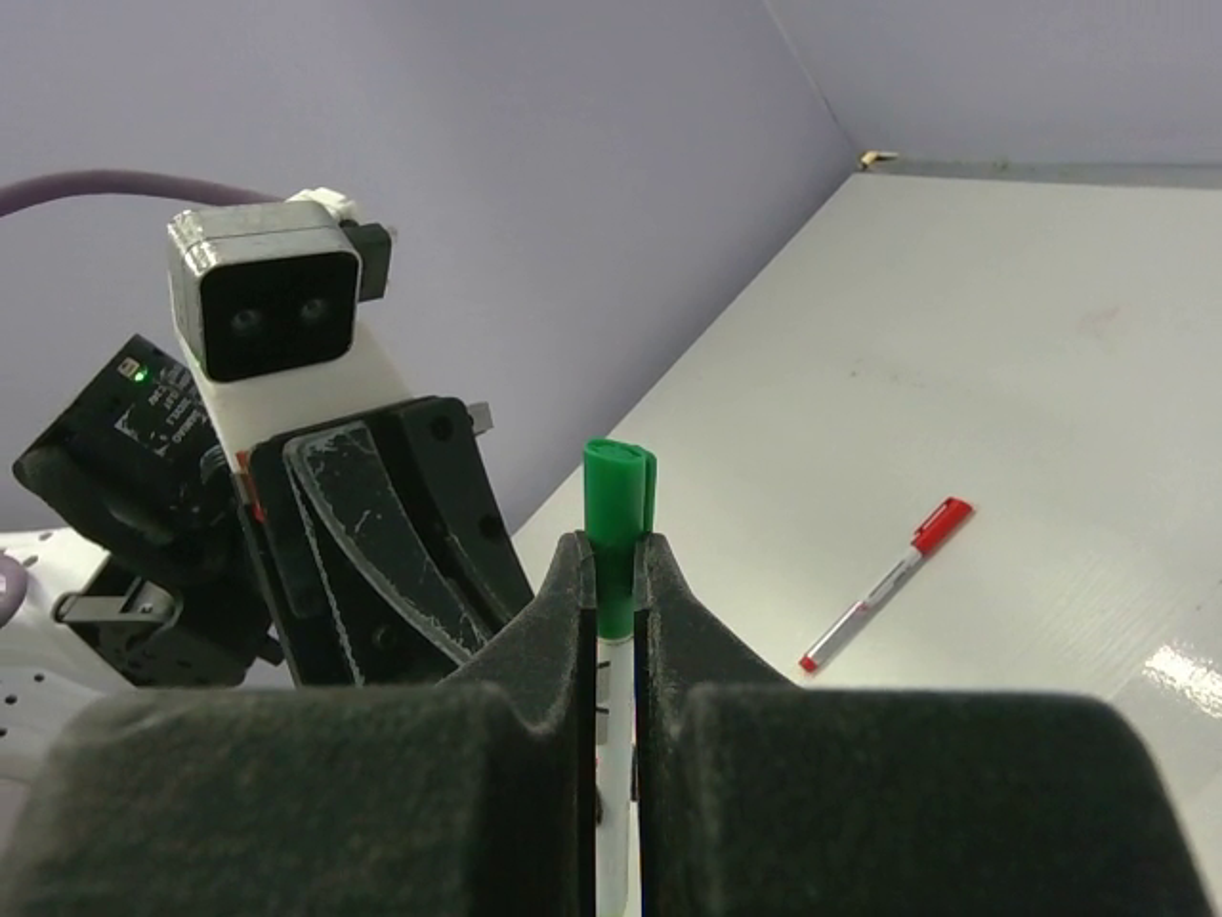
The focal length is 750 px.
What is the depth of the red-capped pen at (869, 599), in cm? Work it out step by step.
Physical size ≈ 14.1 cm
Edges: (804, 669), (963, 501)
Size in pixels = √((963 − 804)² + (669 − 501)²) = 231 px
Distance from the camera = focal length × physical size ÷ size in pixels = 750 × 14.1 ÷ 231 = 45.8 cm
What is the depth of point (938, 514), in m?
0.459
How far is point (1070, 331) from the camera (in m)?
0.492
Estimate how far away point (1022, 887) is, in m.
0.030
